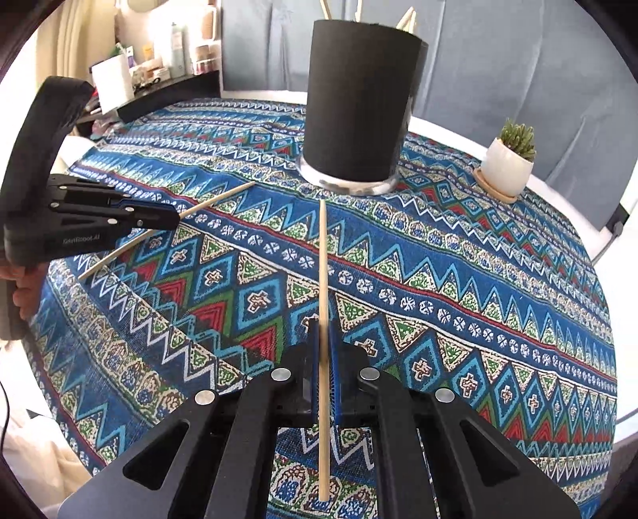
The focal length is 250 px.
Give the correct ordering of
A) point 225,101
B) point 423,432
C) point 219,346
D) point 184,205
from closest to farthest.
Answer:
point 423,432 < point 219,346 < point 184,205 < point 225,101

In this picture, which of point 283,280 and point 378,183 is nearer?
point 283,280

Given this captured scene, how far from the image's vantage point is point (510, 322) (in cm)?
15.0

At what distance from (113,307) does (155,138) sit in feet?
1.13

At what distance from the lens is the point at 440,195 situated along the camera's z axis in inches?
9.73

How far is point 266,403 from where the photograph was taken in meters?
0.06

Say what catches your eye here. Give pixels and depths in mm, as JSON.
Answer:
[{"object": "white pot", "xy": [509, 164], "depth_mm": 236}, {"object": "shelf", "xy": [181, 90], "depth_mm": 460}]

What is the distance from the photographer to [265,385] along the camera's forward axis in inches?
2.82

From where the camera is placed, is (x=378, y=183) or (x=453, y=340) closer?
(x=453, y=340)

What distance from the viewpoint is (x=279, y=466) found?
0.09 m

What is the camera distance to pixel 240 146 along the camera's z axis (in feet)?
0.92

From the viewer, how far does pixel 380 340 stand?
0.14 m

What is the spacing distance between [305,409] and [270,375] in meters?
0.02

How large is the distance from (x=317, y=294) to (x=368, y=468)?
0.357 feet

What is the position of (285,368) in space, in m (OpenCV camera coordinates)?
(-0.012, 0.037, 0.082)

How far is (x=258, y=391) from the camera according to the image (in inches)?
2.67

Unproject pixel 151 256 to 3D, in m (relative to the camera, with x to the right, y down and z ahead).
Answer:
(-0.132, -0.007, 0.163)

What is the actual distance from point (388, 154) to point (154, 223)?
214 millimetres
